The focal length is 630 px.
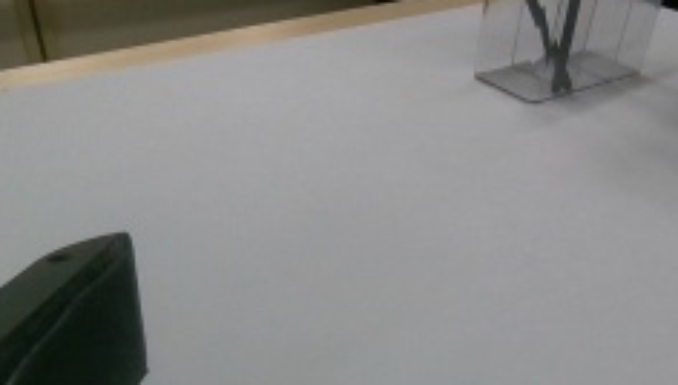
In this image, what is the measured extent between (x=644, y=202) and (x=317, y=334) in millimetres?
190

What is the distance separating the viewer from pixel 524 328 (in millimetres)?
231

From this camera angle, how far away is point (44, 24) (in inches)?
56.07

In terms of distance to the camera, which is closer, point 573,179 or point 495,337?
point 495,337

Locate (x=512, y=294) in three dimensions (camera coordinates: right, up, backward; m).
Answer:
(0.070, -0.041, -0.248)

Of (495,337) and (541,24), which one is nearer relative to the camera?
(495,337)

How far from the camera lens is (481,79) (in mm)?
440

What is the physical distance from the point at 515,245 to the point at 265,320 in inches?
4.62

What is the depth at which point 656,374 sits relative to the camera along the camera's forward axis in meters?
0.21

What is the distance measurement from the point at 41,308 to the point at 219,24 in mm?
1709

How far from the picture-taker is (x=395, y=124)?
14.77 inches

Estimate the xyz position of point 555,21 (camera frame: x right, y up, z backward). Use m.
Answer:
(0.136, 0.106, -0.386)

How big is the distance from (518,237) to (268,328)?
0.12 m

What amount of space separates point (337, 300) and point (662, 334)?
0.12m

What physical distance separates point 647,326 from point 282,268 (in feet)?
0.48

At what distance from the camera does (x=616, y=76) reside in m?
0.45

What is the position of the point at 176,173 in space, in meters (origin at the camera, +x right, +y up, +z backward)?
(-0.081, 0.009, -0.318)

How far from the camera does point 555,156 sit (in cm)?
34.9

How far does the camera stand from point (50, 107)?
378 millimetres

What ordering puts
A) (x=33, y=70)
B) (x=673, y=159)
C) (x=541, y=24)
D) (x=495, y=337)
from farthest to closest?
(x=33, y=70)
(x=541, y=24)
(x=673, y=159)
(x=495, y=337)

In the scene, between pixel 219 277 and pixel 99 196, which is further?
pixel 99 196

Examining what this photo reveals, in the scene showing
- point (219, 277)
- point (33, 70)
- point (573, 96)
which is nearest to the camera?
point (219, 277)

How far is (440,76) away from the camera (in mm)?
448
